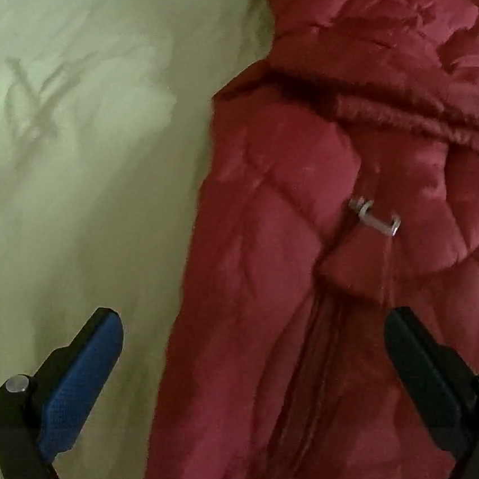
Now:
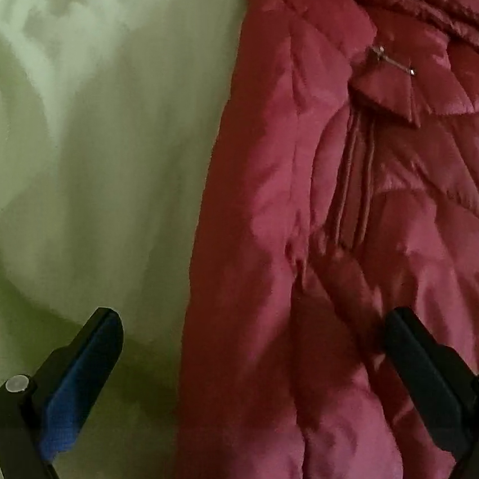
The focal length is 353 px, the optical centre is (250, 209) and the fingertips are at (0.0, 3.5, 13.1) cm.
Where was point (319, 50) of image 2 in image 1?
[279, 234]
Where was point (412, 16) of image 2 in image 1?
[404, 132]
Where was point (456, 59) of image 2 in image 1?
[454, 180]
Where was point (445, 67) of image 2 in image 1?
[438, 198]
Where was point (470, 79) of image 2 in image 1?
[466, 206]
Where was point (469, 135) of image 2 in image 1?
[455, 298]
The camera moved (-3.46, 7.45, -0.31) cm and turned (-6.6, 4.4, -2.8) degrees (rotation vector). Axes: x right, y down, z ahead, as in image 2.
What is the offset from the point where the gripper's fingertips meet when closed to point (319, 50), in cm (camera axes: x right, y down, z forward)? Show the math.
Same point in image 1: (279, 234)
Lens distortion: too large to triangulate
Depth ≈ 16.2 cm
Right of the camera ≈ 3.4 cm
Down from the camera ≈ -8.0 cm
From the fingertips = (right, down, depth) − fingertips = (3.4, -8.0, 16.2) − (0.0, 3.5, 13.1) = (3.4, -11.5, 3.1) cm
Between the fingers? no
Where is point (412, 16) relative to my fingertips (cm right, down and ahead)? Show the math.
Same point in image 1: (404, 132)
Lens distortion: too large to triangulate
Depth ≈ 21.0 cm
Right of the camera ≈ 11.8 cm
Down from the camera ≈ -14.2 cm
From the fingertips = (right, down, depth) − fingertips = (11.8, -14.2, 21.0) − (0.0, 3.5, 13.1) = (11.8, -17.7, 7.9) cm
Between the fingers? no
